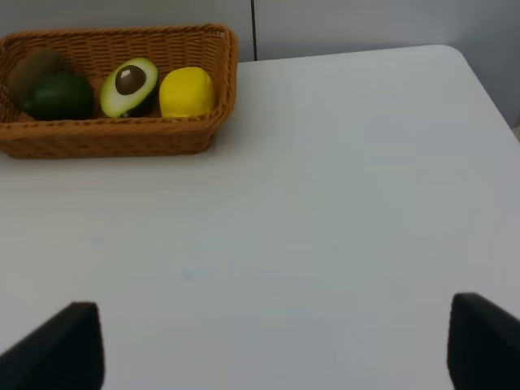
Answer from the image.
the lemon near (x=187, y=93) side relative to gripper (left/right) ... left
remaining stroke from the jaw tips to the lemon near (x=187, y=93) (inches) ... 16
